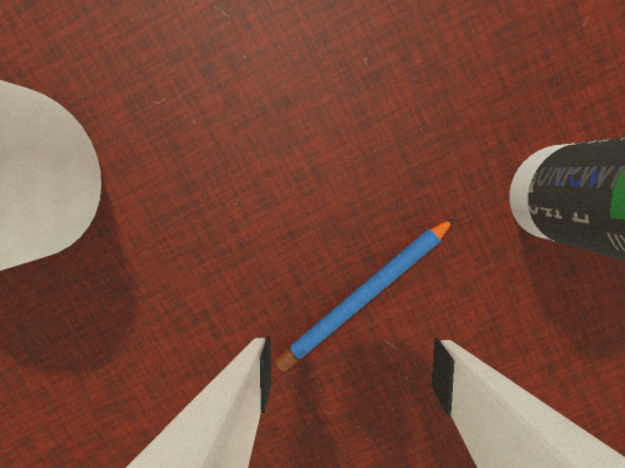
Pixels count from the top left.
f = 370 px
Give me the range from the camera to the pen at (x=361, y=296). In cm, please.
17 cm
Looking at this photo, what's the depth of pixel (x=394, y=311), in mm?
180 mm
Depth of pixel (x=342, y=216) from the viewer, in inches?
7 in
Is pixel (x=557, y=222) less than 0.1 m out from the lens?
Nope
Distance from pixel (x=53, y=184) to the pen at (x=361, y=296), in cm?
13 cm
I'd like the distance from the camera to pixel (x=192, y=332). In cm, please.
18 cm
